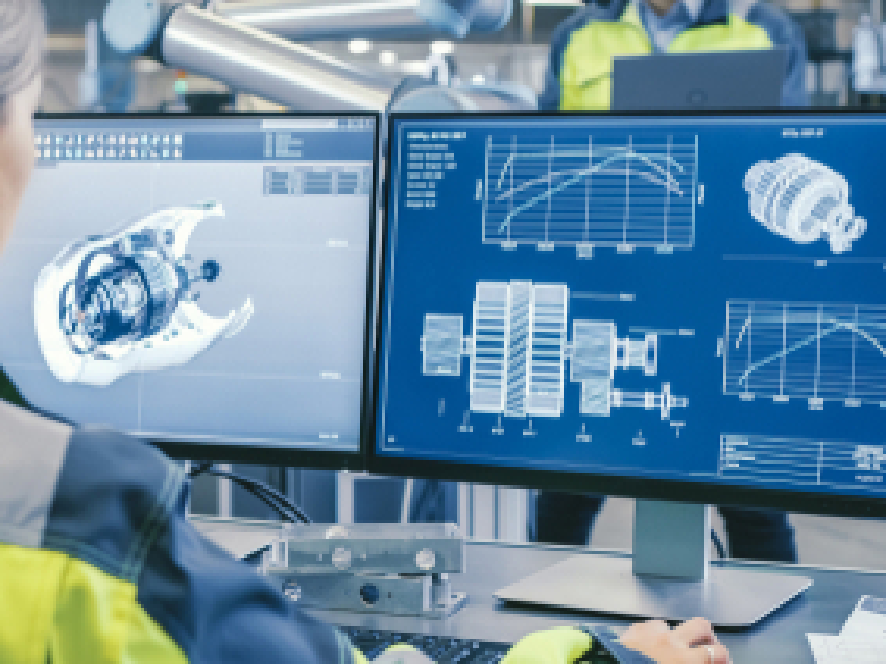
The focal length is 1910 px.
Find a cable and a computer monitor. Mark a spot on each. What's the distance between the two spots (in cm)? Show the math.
Cable: at (258, 490), depth ≈ 198.0 cm
Computer monitor: at (668, 311), depth ≈ 171.0 cm
Offset across the image ≈ 41.3 cm
Depth offset = 198.0 - 171.0 = 27.0 cm
Total distance = √(offset across the image² + depth offset²) = √(41.3² + 27.0²) = 49.3 cm
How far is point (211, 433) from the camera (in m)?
1.859
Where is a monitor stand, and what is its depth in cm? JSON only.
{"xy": [662, 577], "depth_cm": 179.9}
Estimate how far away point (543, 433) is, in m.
1.739
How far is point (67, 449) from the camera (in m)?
1.223
